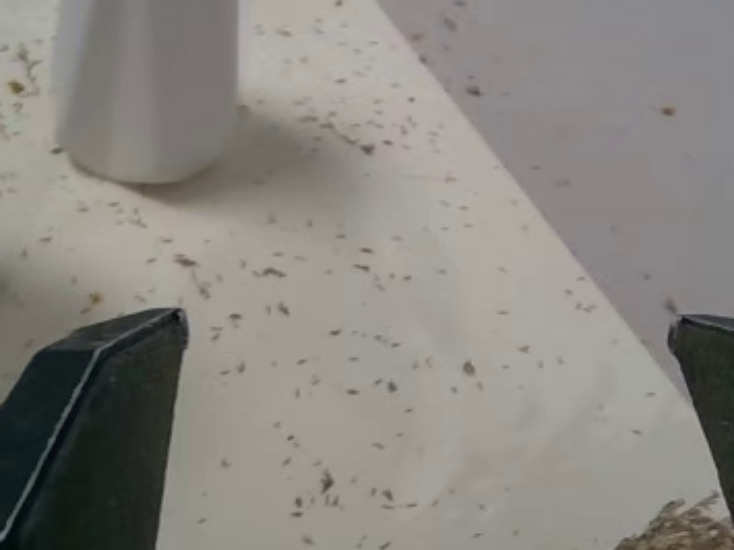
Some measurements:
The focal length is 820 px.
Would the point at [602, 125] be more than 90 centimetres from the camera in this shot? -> no
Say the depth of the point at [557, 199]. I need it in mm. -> 401 millimetres
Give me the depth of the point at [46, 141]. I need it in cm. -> 32.5 centimetres
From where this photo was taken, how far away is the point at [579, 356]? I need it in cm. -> 34.0 centimetres
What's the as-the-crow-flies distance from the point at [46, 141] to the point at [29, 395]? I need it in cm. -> 27.9 centimetres
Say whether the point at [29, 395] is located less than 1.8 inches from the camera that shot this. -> no
